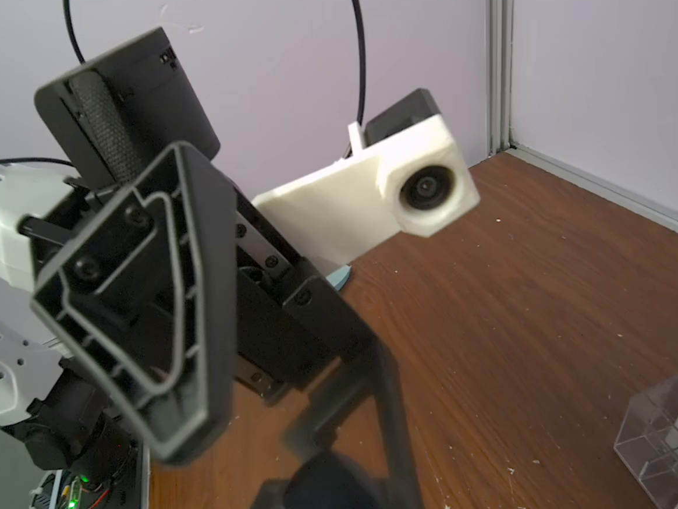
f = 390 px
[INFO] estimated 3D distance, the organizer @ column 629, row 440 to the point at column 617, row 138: 41 centimetres.
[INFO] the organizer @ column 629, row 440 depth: 36 centimetres.
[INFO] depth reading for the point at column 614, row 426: 38 centimetres.
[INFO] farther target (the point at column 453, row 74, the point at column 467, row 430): The point at column 453, row 74.
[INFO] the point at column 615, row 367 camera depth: 42 centimetres.
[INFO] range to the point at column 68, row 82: 16 centimetres.
